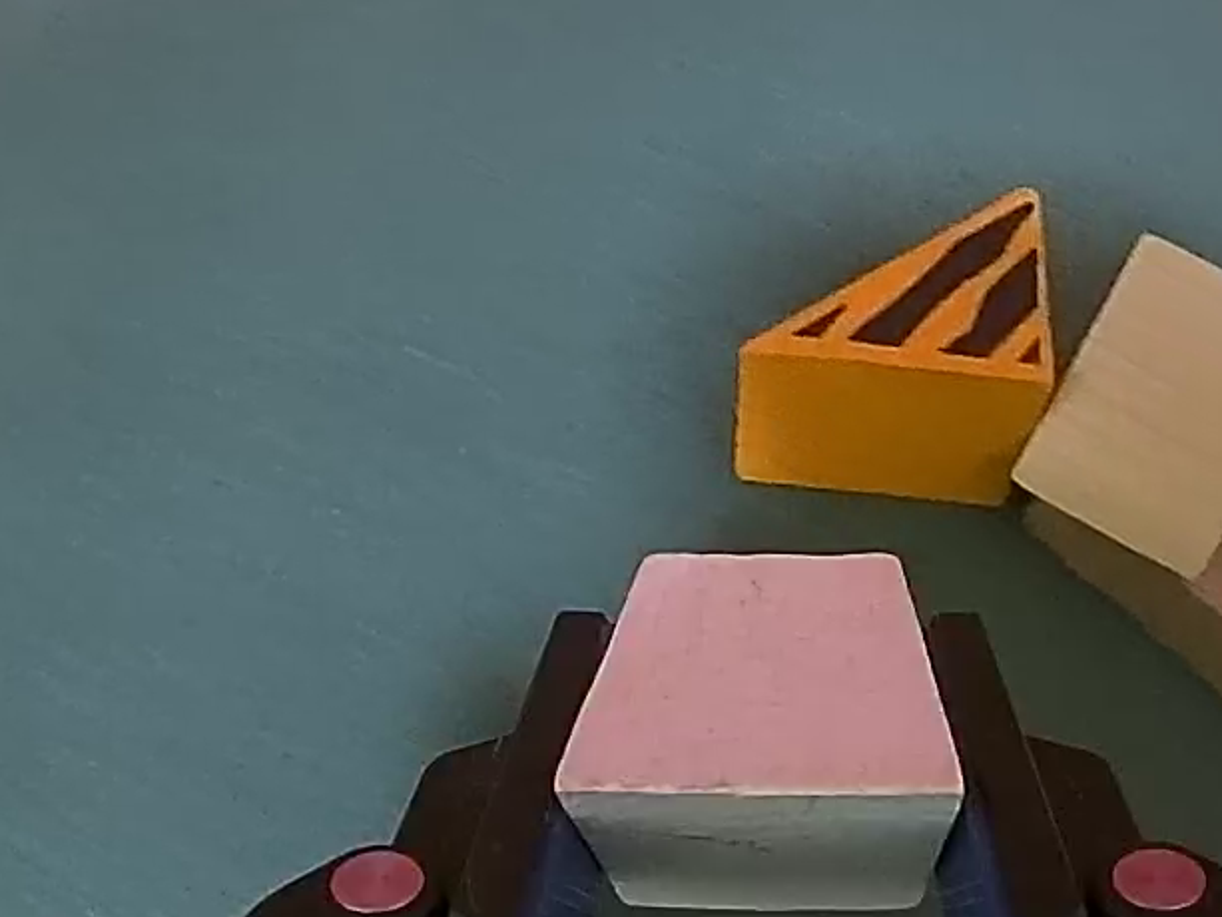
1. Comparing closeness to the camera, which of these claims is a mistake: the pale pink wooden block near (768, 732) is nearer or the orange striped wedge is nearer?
the orange striped wedge is nearer
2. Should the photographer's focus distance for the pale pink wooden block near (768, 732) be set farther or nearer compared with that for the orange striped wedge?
nearer
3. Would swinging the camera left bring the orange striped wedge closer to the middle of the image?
no
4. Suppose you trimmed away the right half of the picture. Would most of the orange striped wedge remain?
no
